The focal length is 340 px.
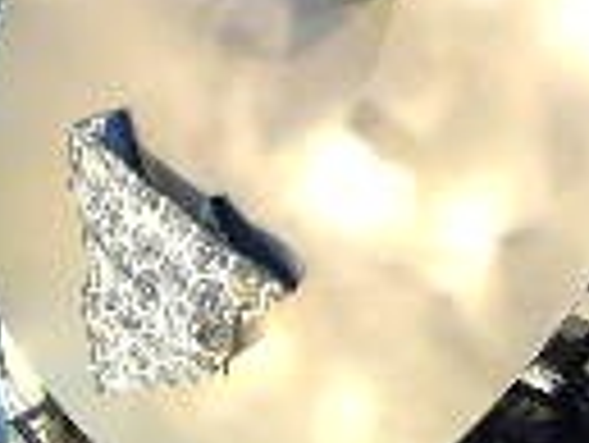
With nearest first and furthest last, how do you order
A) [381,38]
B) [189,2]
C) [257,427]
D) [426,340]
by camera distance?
[381,38] → [426,340] → [189,2] → [257,427]

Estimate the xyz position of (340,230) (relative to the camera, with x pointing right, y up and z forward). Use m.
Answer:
(0.035, -0.008, 0.271)

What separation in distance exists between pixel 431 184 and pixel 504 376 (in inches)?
6.88

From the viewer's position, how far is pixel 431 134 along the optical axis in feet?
0.73

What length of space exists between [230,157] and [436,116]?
177 millimetres

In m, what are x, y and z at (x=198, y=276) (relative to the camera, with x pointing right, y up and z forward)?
(-0.076, -0.044, 0.281)

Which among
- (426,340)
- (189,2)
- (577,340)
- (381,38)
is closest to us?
(381,38)

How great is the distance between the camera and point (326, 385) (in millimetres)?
315

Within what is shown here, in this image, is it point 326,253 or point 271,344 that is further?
point 271,344

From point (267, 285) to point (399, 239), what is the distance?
11.0 centimetres

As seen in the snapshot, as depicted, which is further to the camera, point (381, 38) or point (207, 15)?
point (207, 15)

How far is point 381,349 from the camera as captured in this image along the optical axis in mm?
282

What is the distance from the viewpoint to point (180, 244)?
0.962ft

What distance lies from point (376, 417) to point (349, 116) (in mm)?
271

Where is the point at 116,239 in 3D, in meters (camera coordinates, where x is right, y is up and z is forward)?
(-0.171, -0.023, 0.327)

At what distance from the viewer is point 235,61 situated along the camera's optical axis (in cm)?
28.0

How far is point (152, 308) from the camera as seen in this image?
312 mm

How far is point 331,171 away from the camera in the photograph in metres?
0.26

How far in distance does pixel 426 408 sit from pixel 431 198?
0.628 ft

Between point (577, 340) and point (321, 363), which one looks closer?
point (321, 363)

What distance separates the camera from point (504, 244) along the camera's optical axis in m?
0.22

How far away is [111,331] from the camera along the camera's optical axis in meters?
0.40
